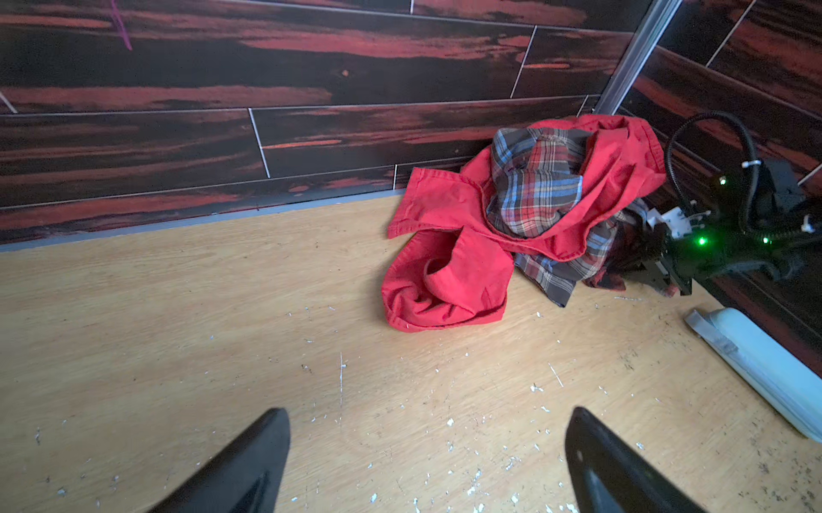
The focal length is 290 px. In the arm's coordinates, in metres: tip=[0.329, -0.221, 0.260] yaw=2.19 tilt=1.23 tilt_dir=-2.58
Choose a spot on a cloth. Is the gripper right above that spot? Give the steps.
Cloth: pixel (446, 200)
Where the gripper would land: (373, 505)
Error right in the image ≈ 0.087 m
Error up in the image ≈ 0.374 m
Image right, in the arm's axes = (cos(yaw), sin(yaw)) = (cos(2.19), sin(2.19)) = (-0.580, 0.814)
Image up, in the arm's axes = (-sin(yaw), cos(yaw)) = (-0.814, -0.580)
Move = error right × image right + error up × image up = 0.087 × (-0.580, 0.814) + 0.374 × (-0.814, -0.580) = (-0.355, -0.146) m
Goal = tip + move = (0.329, -0.221) + (-0.355, -0.146) = (-0.026, -0.367) m
Distance to move = √((-0.355)² + (-0.146)²) = 0.384 m
Lined up (within 0.02 m)? 0.384 ≥ 0.02, so no
